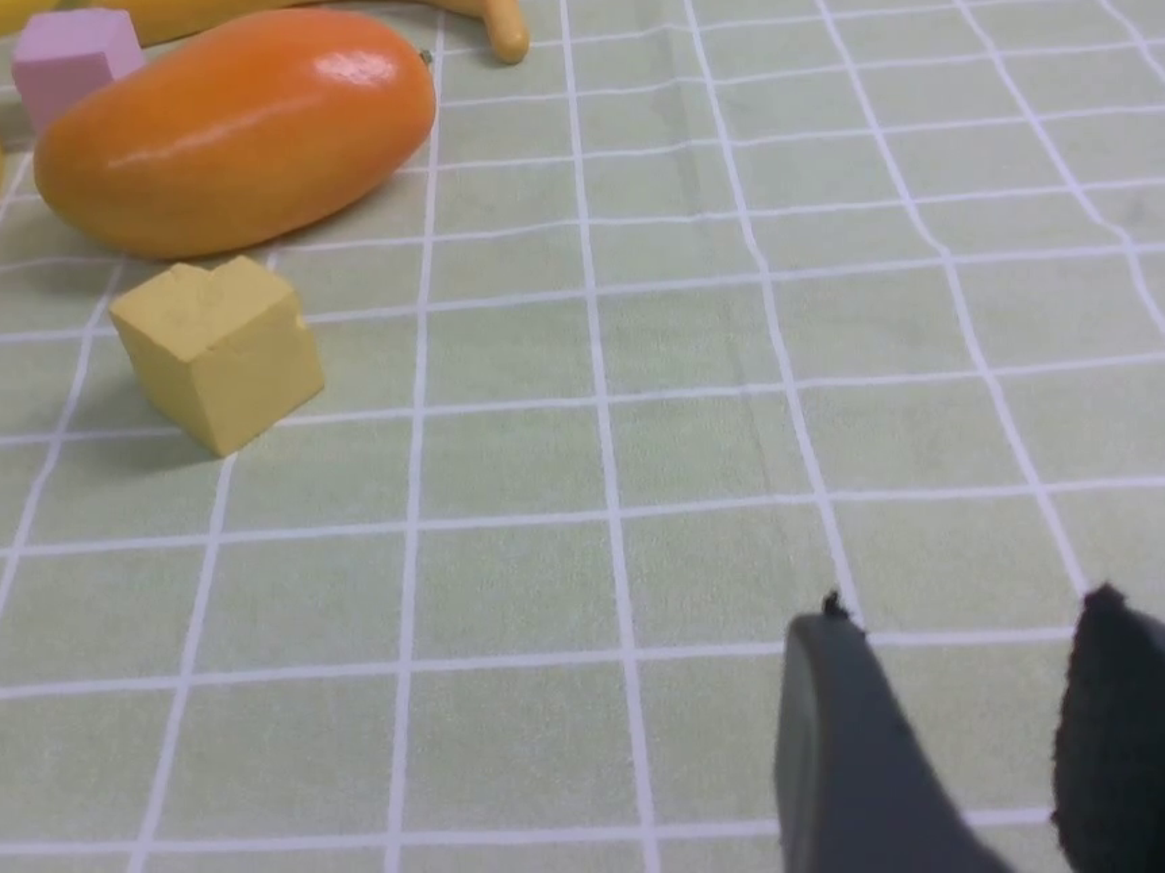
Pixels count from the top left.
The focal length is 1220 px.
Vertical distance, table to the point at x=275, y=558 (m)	0.000
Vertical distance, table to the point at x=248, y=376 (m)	0.019
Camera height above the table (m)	0.226
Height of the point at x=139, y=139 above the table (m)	0.042
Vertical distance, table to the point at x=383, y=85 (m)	0.039
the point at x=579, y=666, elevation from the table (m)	0.000
